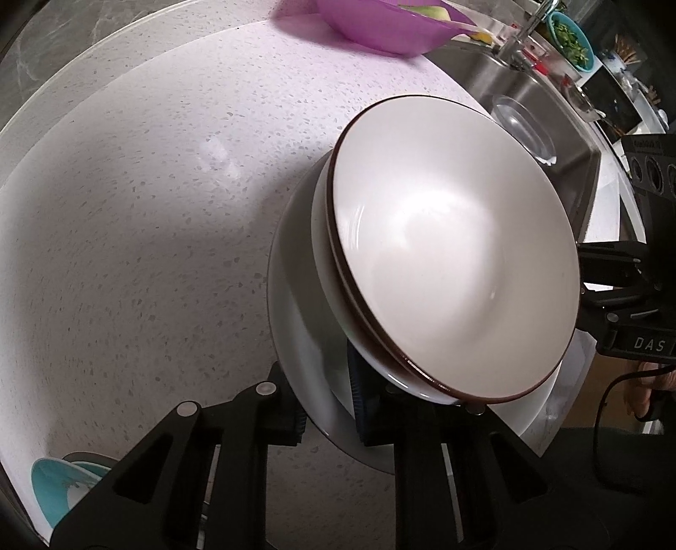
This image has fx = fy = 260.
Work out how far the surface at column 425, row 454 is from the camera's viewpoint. roughly 46mm
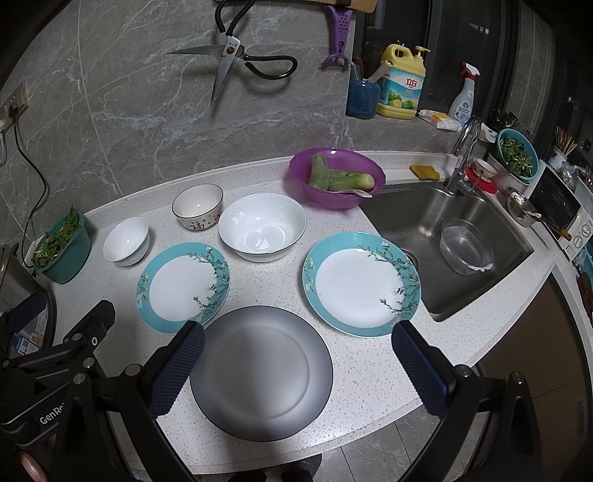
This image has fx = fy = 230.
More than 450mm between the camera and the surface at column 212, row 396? no
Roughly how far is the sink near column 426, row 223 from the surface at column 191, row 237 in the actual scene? roughly 782mm
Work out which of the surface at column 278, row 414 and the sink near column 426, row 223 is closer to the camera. the surface at column 278, row 414
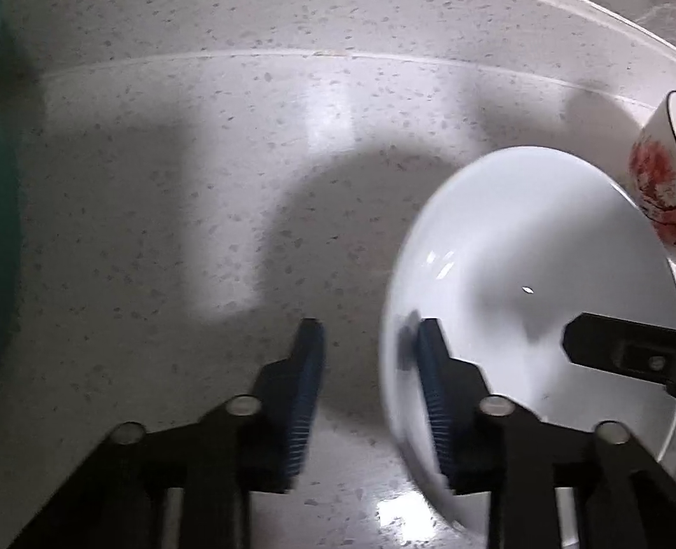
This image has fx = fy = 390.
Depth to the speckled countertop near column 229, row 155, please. roughly 164mm
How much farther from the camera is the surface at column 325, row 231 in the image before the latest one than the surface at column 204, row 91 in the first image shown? 325mm
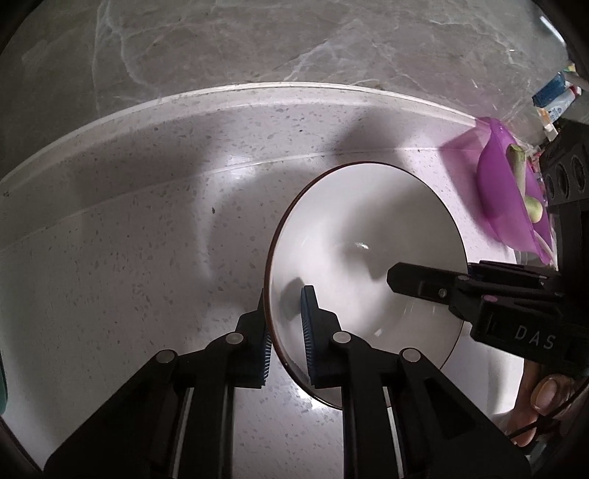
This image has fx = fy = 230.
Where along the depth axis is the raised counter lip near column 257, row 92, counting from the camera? roughly 118mm
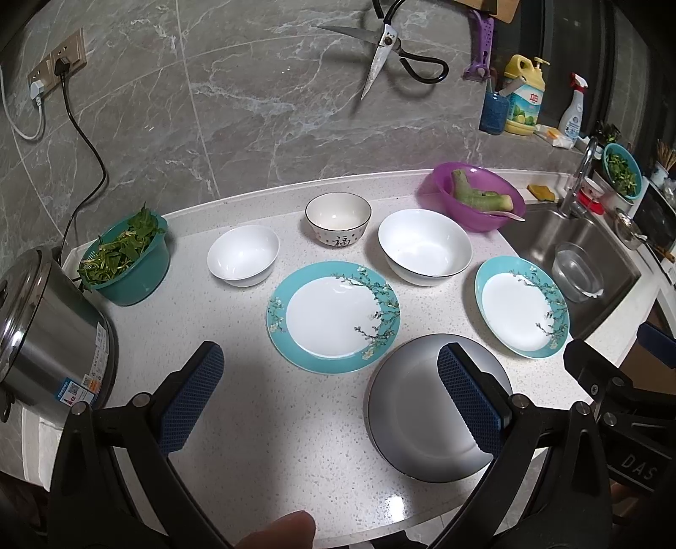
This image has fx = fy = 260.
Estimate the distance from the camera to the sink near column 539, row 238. roughly 682mm
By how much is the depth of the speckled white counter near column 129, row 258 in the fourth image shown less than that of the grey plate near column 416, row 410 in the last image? 132mm
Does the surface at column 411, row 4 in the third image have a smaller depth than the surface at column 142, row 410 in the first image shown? no
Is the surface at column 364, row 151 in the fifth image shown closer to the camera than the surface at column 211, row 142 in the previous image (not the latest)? no
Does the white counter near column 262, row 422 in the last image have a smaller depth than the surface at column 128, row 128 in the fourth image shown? no
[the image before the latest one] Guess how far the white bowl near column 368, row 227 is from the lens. roughly 147mm
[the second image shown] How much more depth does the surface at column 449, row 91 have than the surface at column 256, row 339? roughly 215mm
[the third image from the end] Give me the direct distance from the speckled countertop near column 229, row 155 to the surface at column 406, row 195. roughly 84mm
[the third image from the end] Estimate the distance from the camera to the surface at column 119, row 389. roughly 134mm
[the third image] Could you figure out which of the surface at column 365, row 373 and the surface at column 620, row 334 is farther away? the surface at column 365, row 373
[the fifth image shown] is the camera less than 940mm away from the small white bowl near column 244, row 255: yes
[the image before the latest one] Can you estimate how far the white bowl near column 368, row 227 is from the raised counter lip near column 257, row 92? roughly 114mm
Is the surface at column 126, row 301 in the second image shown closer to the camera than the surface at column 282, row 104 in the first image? no
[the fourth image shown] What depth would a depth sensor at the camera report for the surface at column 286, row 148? roughly 178mm
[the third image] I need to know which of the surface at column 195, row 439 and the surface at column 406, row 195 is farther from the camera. the surface at column 406, row 195
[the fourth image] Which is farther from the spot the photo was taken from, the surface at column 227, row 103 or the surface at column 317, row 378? the surface at column 227, row 103
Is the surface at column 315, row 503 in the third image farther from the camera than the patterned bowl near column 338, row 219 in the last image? no
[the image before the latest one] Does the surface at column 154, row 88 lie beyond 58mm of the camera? yes
